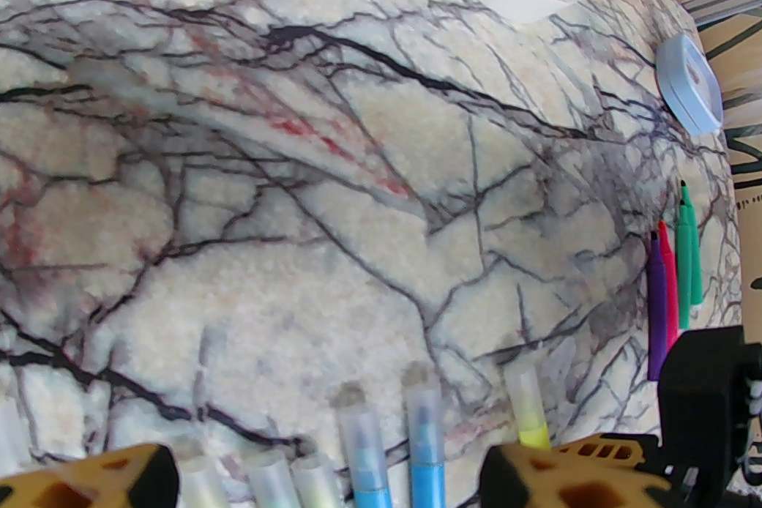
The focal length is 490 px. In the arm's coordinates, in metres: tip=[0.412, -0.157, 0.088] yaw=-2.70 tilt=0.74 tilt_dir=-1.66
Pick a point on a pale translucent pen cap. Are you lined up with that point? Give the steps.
Pale translucent pen cap: at (206, 501)
Spot straight below the gripper: (210, 391)
Offset right in the image ~ -0.006 m
Offset up in the image ~ -0.040 m
Image right, in the arm's axes = (cos(yaw), sin(yaw)) = (cos(-2.70), sin(-2.70)) = (-0.904, -0.427)
Image up, in the arm's axes = (-sin(yaw), cos(yaw)) = (0.427, -0.904)
Move = offset right * image right + offset up * image up = -0.006 * (-0.904, -0.427) + (-0.040) * (0.427, -0.904) = (-0.012, 0.039) m
New position = tip + move = (0.412, -0.157) + (-0.012, 0.039) = (0.400, -0.118) m
Length of the move = sqrt((-0.012)**2 + 0.039**2) = 0.041 m
Lined up (within 0.02 m)? 0.041 >= 0.02, so no
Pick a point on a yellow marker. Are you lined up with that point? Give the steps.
Yellow marker: at (312, 472)
Spot straight below the gripper: (210, 391)
Offset right in the image ~ 0.035 m
Offset up in the image ~ -0.032 m
Image right, in the arm's axes = (cos(yaw), sin(yaw)) = (cos(-2.70), sin(-2.70)) = (-0.904, -0.427)
Image up, in the arm's axes = (-sin(yaw), cos(yaw)) = (0.427, -0.904)
Move = offset right * image right + offset up * image up = 0.035 * (-0.904, -0.427) + (-0.032) * (0.427, -0.904) = (-0.045, 0.014) m
New position = tip + move = (0.412, -0.157) + (-0.045, 0.014) = (0.367, -0.143) m
Length of the move = sqrt((-0.045)**2 + 0.014**2) = 0.047 m
Lined up (within 0.02 m)? 0.047 >= 0.02, so no
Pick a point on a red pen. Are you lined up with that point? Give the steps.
Red pen: at (664, 235)
Spot straight below the gripper: (210, 391)
Offset right in the image ~ 0.342 m
Offset up in the image ~ 0.074 m
Image right, in the arm's axes = (cos(yaw), sin(yaw)) = (cos(-2.70), sin(-2.70)) = (-0.904, -0.427)
Image up, in the arm's axes = (-sin(yaw), cos(yaw)) = (0.427, -0.904)
Move = offset right * image right + offset up * image up = 0.342 * (-0.904, -0.427) + 0.074 * (0.427, -0.904) = (-0.278, -0.213) m
New position = tip + move = (0.412, -0.157) + (-0.278, -0.213) = (0.134, -0.370) m
Length of the move = sqrt((-0.278)**2 + (-0.213)**2) = 0.350 m
Lined up (within 0.02 m)? 0.350 >= 0.02, so no
